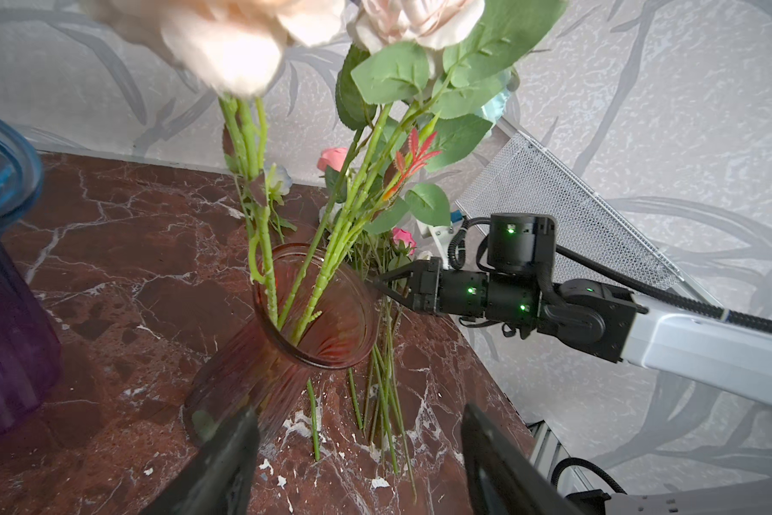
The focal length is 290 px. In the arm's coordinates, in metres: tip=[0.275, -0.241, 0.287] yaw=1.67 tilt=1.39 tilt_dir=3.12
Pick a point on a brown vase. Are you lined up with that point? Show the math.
Brown vase: pixel (258, 371)
Going straight down, the gripper lands: below the picture
Offset right in the picture ≈ -0.006 m
Offset up in the picture ≈ 0.079 m
Picture right, in the arm's axes = (cos(yaw), sin(yaw)) = (cos(1.67), sin(1.67)) = (-0.099, 0.995)
Picture up, in the arm's axes = (-sin(yaw), cos(yaw)) = (-0.995, -0.099)
Move = offset right × picture right + offset up × picture up = -0.006 × (-0.099, 0.995) + 0.079 × (-0.995, -0.099) = (-0.078, -0.014) m
Target = tip + move = (0.275, -0.241) + (-0.078, -0.014) = (0.197, -0.255) m
Length of the move = √((-0.078)² + (-0.014)²) = 0.079 m
Lined up (within 0.02 m)? 0.079 ≥ 0.02, so no
